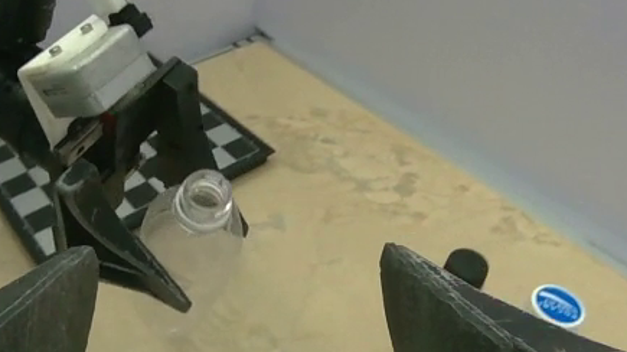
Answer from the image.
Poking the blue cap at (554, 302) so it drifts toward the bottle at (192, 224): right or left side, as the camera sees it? right
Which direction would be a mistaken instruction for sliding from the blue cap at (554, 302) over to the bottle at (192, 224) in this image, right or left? right
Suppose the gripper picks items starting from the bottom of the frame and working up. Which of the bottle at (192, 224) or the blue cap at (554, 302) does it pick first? the blue cap
